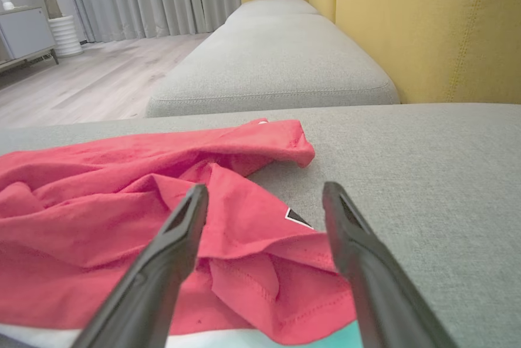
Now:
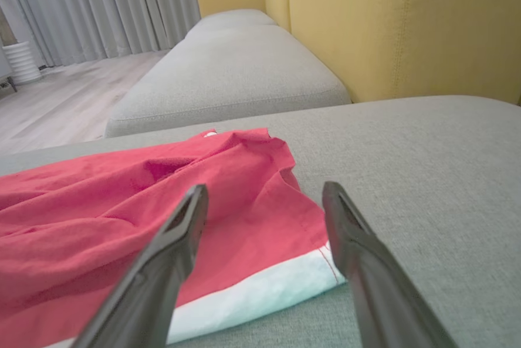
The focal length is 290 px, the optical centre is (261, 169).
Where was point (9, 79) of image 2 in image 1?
[51, 51]
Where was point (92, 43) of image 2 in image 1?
[133, 22]
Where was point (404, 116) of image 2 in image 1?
[471, 122]
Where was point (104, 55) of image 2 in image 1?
[142, 34]
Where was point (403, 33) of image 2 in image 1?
[471, 32]
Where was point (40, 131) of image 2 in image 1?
[79, 105]
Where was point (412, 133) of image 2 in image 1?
[483, 143]
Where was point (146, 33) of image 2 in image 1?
[185, 15]
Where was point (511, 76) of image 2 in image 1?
out of view
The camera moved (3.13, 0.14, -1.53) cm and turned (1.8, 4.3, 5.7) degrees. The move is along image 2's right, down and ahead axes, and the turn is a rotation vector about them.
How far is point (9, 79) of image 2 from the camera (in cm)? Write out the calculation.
Same point in image 1: (51, 51)
Lens distortion: too large to triangulate
Depth ≈ 249.3 cm
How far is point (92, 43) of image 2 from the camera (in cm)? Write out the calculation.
Same point in image 1: (133, 22)
Lens distortion: small
With the camera's turn undone = (133, 22) rotated by (-1.8, -4.3, -5.7) degrees = (94, 43)
Shift in x = 94 - 92 = 2 px, too small to triangulate
Depth ≈ 330.2 cm
